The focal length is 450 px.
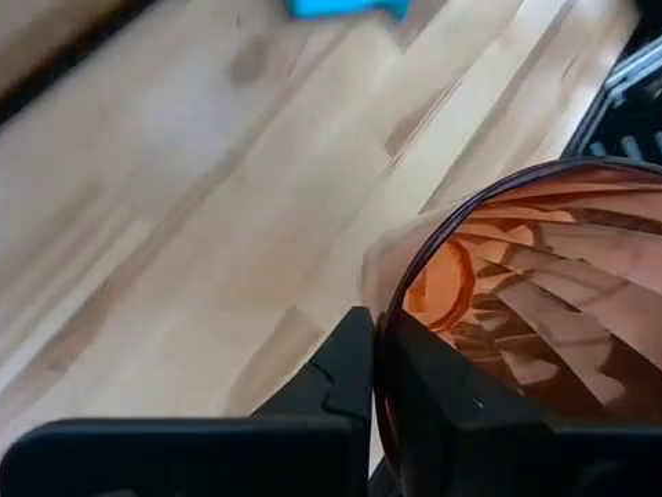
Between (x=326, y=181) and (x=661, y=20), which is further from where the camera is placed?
(x=661, y=20)

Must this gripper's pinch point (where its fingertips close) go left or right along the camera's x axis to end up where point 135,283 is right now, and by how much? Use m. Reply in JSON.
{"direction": "left", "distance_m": 0.117}

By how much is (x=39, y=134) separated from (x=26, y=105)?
1.4 centimetres

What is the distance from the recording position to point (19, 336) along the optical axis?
0.701 ft

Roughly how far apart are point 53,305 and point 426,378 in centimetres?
21.4

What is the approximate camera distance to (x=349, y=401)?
0.062 metres

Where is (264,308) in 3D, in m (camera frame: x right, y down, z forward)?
(-0.041, 0.037, 0.278)

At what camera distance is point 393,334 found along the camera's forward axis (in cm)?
8.9

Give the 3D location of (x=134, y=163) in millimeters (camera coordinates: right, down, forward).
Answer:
(-103, -45, 237)

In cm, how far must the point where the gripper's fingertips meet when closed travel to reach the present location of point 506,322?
6.2

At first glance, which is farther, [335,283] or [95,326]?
[335,283]

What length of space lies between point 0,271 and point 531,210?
0.229 m

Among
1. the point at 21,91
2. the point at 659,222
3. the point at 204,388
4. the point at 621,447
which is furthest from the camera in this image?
the point at 204,388

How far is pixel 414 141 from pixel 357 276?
0.366ft

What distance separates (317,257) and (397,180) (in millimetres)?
86

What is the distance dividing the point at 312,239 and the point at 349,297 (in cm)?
5.0

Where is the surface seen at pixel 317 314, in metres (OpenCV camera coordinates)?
(-0.009, 0.043, 0.297)

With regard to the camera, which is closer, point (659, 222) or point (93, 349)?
point (659, 222)

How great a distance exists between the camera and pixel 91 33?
8.88 inches

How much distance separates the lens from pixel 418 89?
13.20 inches

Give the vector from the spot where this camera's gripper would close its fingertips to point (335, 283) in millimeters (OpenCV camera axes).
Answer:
(-10, 4, 194)

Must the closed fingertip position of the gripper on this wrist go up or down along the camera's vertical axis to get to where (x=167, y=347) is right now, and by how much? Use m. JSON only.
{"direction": "down", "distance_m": 0.035}

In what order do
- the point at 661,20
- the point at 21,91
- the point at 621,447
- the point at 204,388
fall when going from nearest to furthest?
the point at 621,447
the point at 21,91
the point at 204,388
the point at 661,20

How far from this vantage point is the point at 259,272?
275 millimetres

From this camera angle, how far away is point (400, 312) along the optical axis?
0.097 meters

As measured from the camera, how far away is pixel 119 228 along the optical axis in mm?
235

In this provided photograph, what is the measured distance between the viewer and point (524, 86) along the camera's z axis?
0.400m
